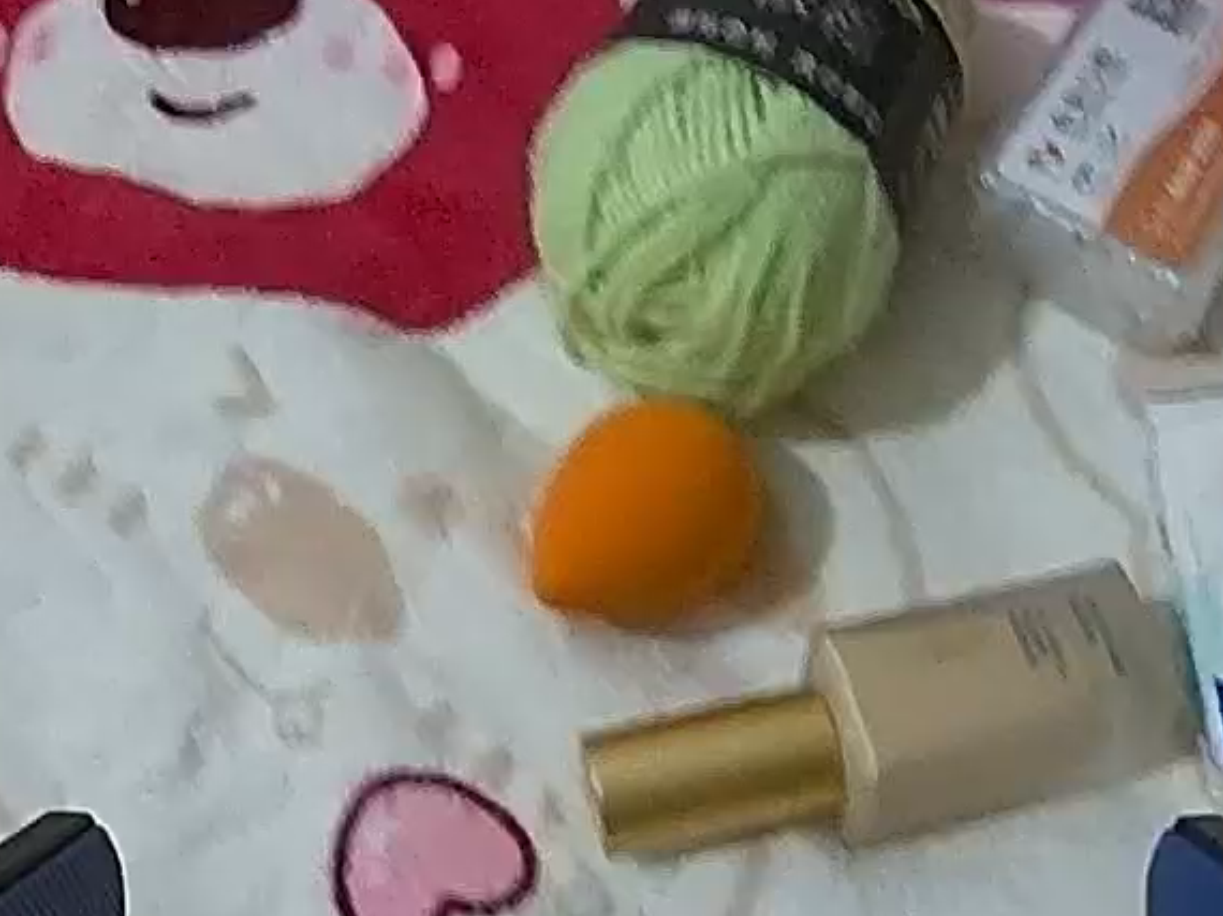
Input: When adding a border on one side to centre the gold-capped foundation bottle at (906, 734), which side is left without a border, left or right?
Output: Left.
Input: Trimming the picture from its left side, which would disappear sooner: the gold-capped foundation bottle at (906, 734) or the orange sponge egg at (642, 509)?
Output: The orange sponge egg.
